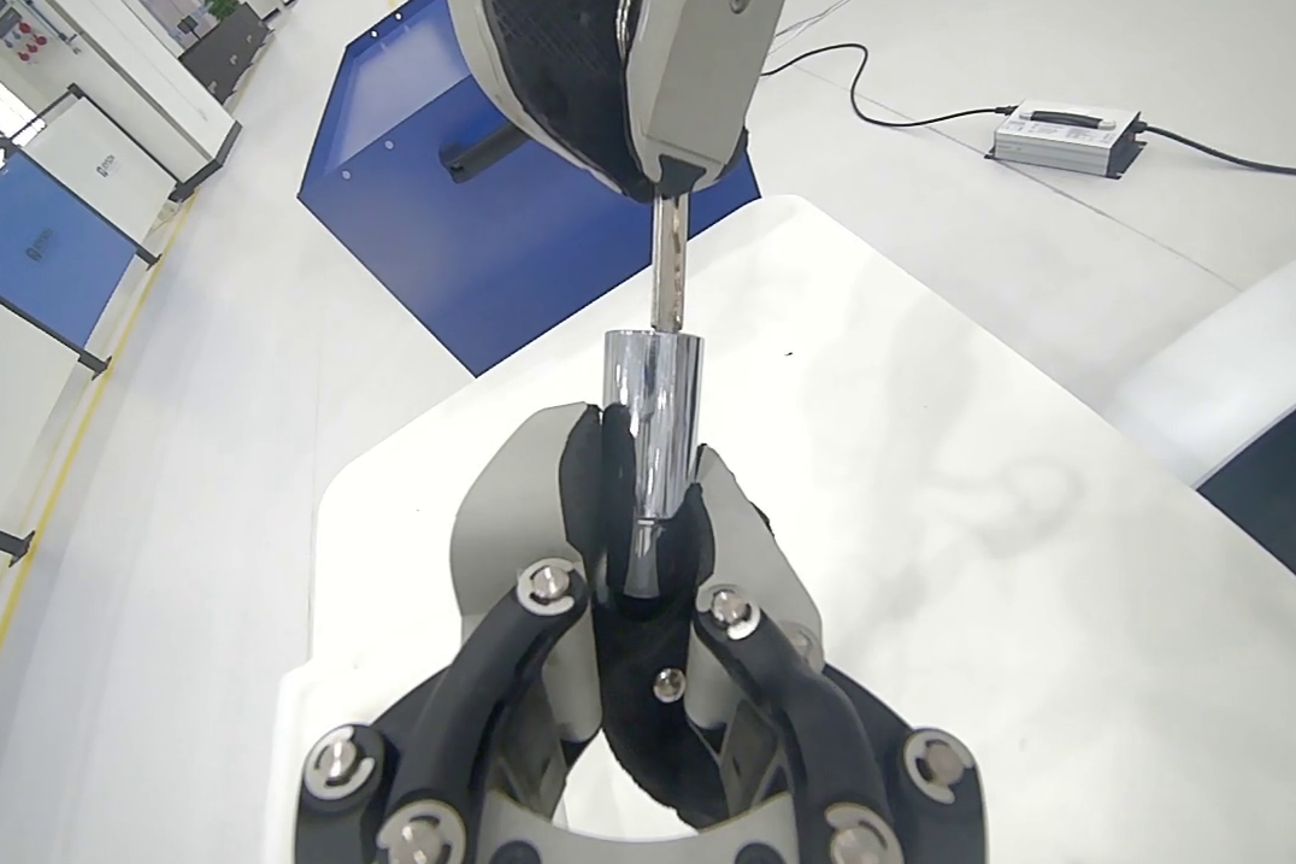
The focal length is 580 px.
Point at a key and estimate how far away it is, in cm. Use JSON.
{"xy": [670, 272], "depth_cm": 11.0}
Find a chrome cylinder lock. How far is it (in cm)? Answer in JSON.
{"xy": [657, 400], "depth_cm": 11.5}
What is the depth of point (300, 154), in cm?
397.3
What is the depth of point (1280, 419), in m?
0.502
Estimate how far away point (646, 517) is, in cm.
11.6
